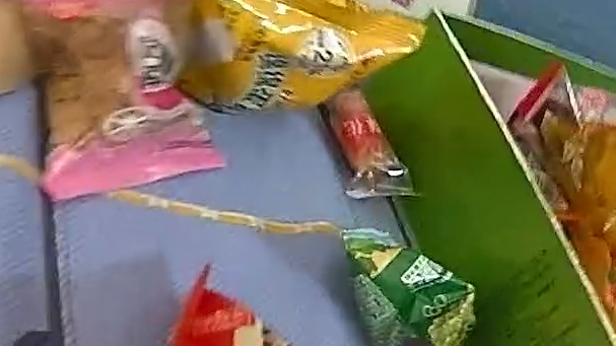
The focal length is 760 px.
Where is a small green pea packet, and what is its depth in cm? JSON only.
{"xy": [410, 295], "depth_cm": 25.2}
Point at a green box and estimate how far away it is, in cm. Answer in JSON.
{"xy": [522, 290], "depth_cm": 26.1}
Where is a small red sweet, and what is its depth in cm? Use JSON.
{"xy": [364, 138], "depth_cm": 31.8}
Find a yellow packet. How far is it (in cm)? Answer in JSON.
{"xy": [288, 47], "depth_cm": 26.1}
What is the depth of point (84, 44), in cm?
24.3
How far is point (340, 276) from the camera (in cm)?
27.7
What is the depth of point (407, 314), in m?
0.251
